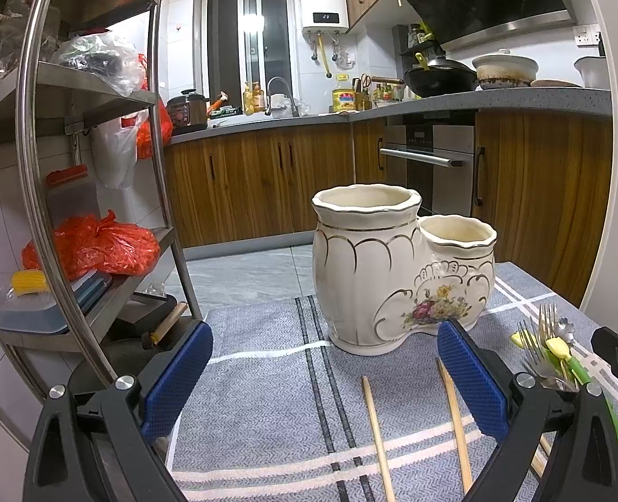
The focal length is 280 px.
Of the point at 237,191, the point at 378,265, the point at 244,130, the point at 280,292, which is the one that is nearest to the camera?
the point at 378,265

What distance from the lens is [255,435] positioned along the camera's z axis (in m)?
0.163

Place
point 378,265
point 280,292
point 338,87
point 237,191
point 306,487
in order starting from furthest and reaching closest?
point 338,87 > point 237,191 > point 280,292 > point 378,265 > point 306,487

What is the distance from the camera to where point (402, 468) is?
0.129 m

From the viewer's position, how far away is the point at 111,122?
69.0cm

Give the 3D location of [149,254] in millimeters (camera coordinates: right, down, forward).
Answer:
(-378, 9, 585)

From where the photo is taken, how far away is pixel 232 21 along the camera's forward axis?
5.474 feet

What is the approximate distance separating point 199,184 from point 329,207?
5.033 ft

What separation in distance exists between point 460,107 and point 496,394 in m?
0.721

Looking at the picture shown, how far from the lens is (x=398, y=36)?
1493mm

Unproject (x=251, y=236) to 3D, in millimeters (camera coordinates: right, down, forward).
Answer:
(-357, -90, 1705)

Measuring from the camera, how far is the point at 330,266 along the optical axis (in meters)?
0.202

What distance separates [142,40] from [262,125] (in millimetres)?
995

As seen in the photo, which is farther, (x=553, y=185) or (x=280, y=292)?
(x=280, y=292)

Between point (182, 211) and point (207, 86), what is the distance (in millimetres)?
1123

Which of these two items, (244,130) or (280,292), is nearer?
(280,292)

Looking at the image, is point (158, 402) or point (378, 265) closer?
point (158, 402)

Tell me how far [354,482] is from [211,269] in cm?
157.0

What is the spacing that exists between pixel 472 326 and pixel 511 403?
0.213 m

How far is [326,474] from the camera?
5.24 inches

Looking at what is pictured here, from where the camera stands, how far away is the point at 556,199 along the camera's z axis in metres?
0.364

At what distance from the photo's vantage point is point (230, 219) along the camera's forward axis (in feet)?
5.386

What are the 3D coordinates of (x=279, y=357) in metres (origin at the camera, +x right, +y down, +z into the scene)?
(-0.027, 0.097, 0.241)
